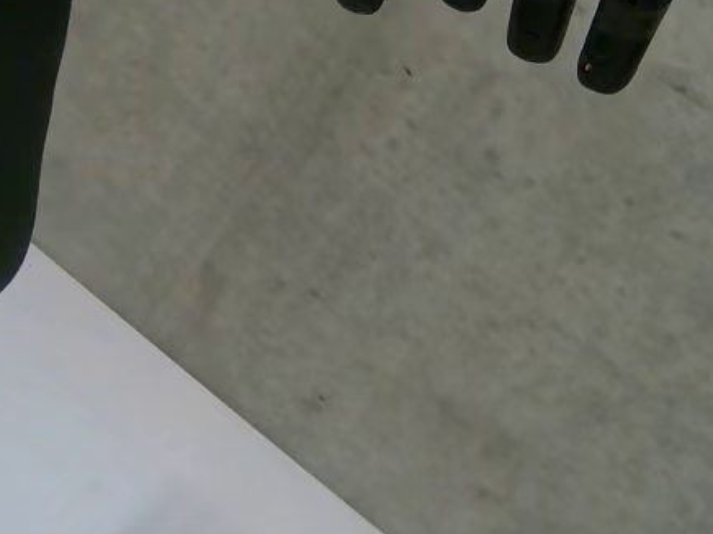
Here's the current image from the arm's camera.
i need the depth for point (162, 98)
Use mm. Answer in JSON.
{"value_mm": 740}

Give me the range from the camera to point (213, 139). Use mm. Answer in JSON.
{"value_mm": 734}

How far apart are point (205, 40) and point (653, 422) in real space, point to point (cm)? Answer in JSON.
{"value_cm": 64}

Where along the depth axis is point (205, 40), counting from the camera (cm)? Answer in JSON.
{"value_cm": 72}

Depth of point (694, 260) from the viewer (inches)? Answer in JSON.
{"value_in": 26}

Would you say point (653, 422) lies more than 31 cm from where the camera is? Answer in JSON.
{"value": true}

